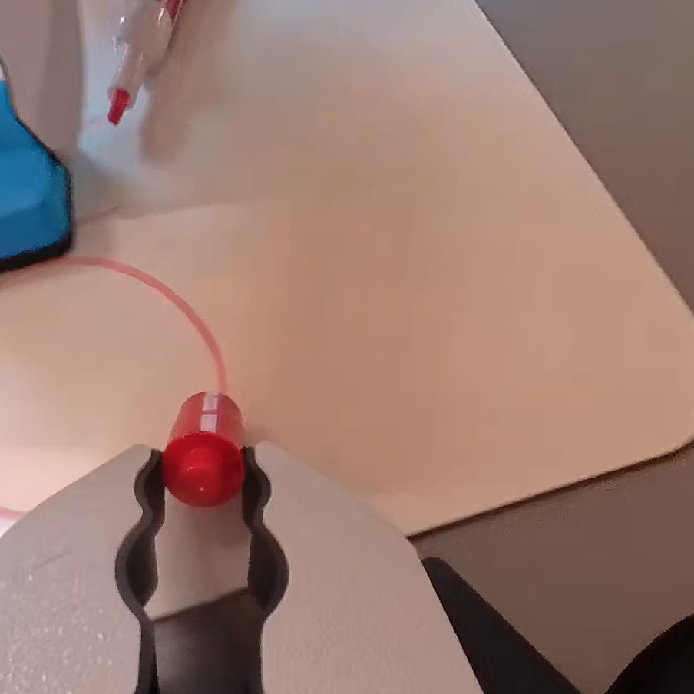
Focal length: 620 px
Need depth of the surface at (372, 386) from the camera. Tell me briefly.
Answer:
The surface at (372, 386) is at a depth of 16.0 centimetres.
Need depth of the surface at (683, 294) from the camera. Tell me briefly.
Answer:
The surface at (683, 294) is at a depth of 17.4 centimetres.
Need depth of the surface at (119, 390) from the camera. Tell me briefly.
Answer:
The surface at (119, 390) is at a depth of 15.8 centimetres.
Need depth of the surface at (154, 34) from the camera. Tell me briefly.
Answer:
The surface at (154, 34) is at a depth of 21.0 centimetres.
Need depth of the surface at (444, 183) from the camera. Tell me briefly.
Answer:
The surface at (444, 183) is at a depth of 19.2 centimetres.
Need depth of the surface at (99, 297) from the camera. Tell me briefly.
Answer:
The surface at (99, 297) is at a depth of 17.3 centimetres.
